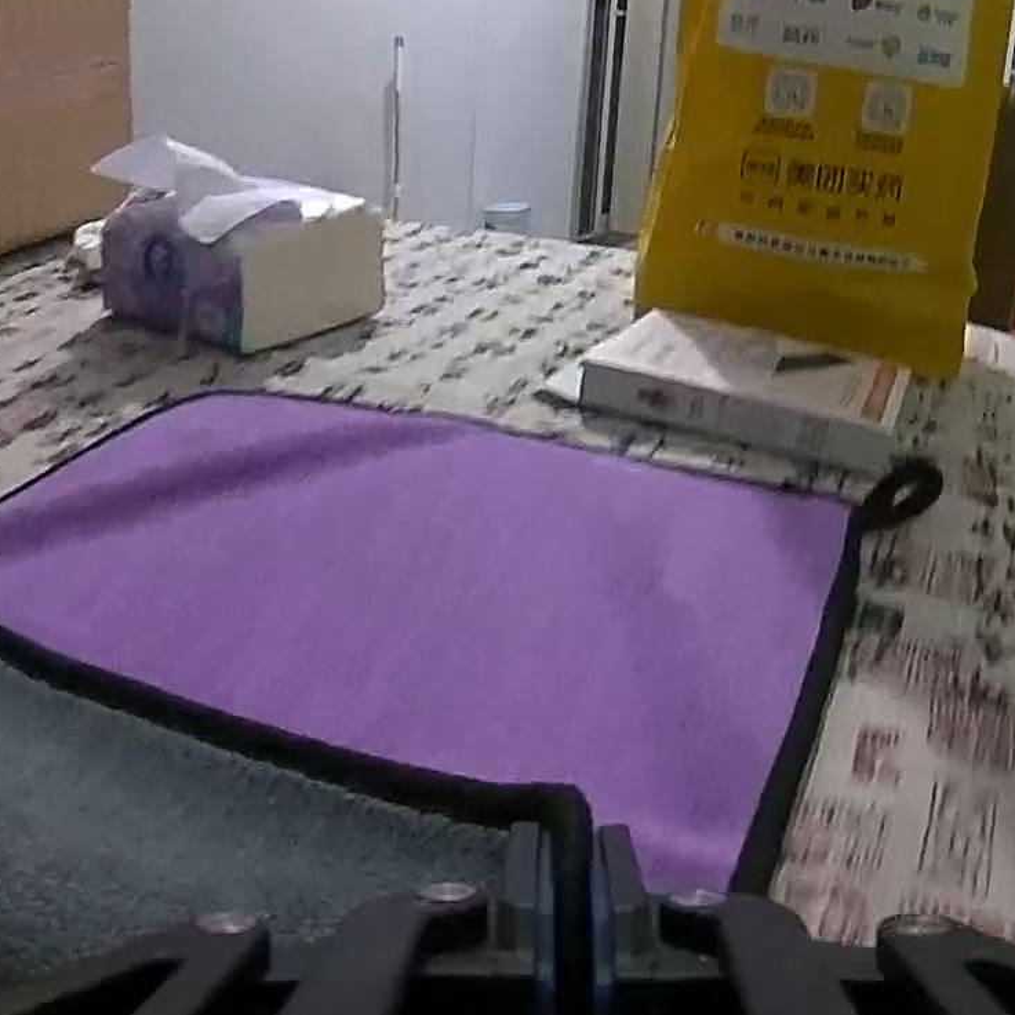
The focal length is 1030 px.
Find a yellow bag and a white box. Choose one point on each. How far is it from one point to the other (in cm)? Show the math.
Yellow bag: at (828, 151), depth ~ 43.9 cm
White box: at (752, 386), depth ~ 40.4 cm
Gap across the image ~ 13.5 cm
Depth gap = 43.9 - 40.4 = 3.5 cm
Total distance = sqrt(gap across the image**2 + depth gap**2) = sqrt(13.5**2 + 3.5**2) = 13.9 cm
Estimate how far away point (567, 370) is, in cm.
46.6
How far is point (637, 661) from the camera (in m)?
0.27
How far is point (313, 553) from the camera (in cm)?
30.6
